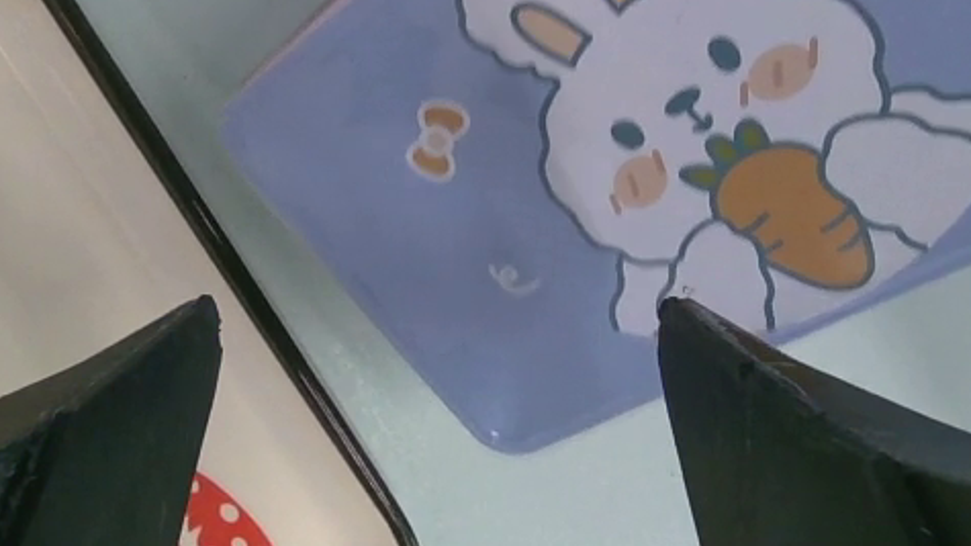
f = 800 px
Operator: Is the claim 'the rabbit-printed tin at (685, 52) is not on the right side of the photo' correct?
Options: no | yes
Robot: no
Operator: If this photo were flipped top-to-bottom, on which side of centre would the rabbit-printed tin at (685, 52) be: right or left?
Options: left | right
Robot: right
